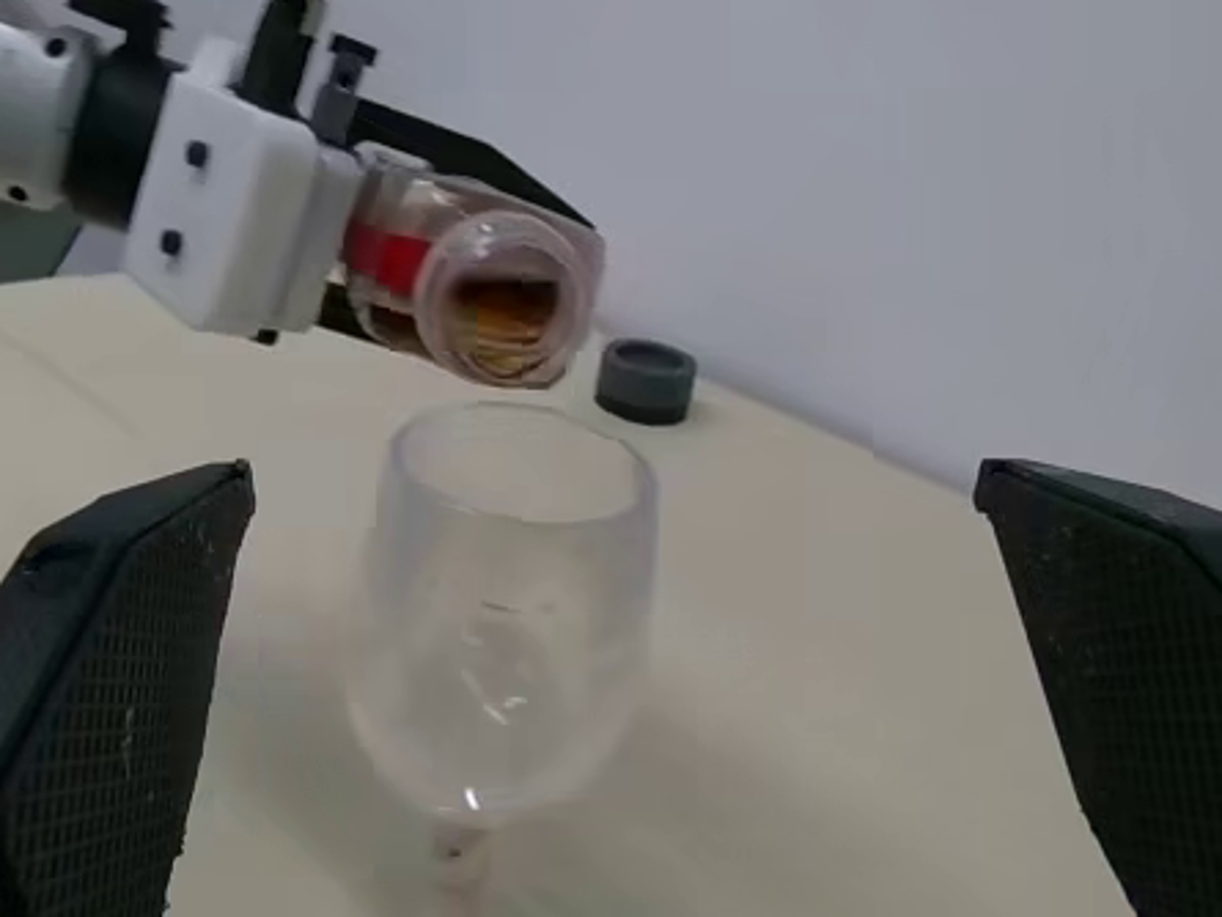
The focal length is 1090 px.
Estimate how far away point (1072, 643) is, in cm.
8.7
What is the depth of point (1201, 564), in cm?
7.2
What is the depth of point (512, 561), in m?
0.221
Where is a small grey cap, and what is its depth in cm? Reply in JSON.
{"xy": [649, 380], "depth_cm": 65.4}
